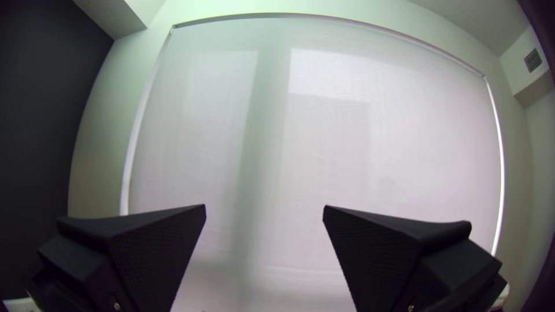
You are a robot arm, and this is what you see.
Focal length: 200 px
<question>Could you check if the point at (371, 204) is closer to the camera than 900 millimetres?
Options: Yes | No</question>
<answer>Yes</answer>
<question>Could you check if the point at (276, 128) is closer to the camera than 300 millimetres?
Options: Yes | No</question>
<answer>No</answer>
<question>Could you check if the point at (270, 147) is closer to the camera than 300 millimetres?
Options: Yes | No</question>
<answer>No</answer>
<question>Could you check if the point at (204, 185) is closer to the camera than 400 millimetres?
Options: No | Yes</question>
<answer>No</answer>
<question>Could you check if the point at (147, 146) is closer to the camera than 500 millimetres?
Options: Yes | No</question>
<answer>No</answer>
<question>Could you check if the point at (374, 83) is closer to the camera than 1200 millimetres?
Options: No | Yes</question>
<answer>Yes</answer>
